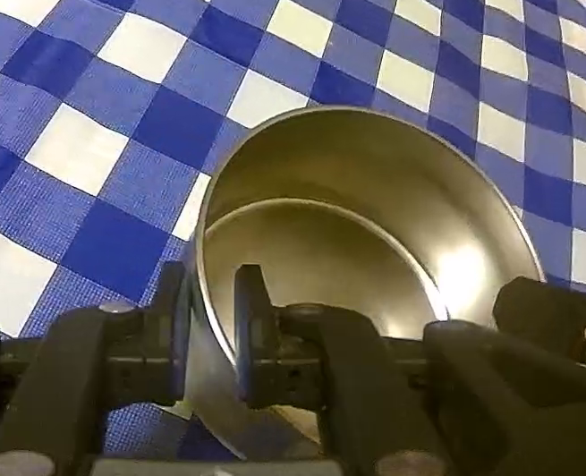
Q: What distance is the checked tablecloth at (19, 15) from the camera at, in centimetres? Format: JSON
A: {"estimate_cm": 23.6}
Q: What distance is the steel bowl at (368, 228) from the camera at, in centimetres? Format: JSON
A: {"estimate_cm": 22.2}
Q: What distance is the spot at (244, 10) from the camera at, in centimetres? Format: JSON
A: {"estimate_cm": 28.4}
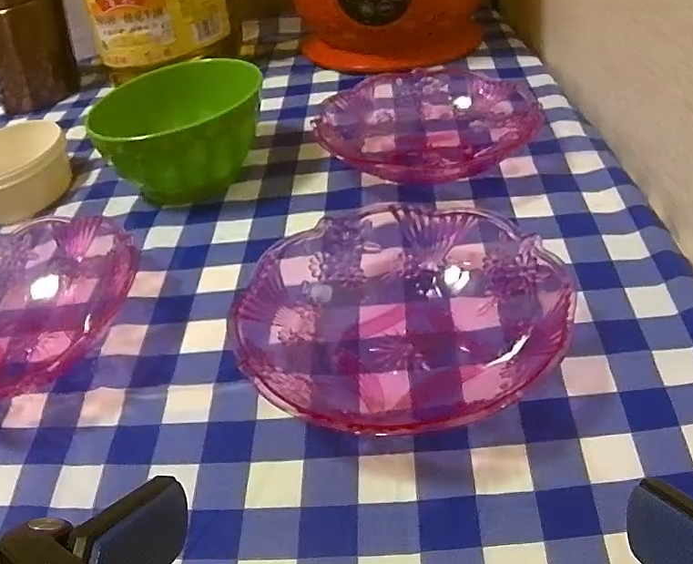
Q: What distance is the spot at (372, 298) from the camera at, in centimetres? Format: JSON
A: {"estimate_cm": 40.5}
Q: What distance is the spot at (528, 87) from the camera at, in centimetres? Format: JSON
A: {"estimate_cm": 64.7}
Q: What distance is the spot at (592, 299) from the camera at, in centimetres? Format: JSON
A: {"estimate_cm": 38.6}
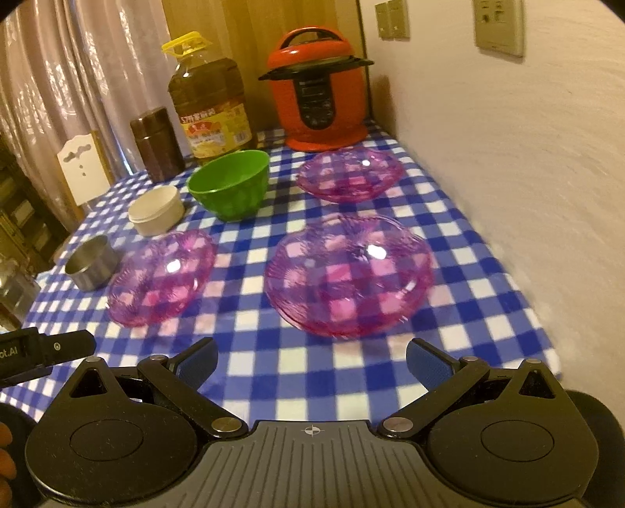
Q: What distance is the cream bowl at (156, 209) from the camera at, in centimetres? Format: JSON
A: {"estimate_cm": 47.8}
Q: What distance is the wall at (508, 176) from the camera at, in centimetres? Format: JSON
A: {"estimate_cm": 27.4}
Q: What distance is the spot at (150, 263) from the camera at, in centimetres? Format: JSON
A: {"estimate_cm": 41.1}
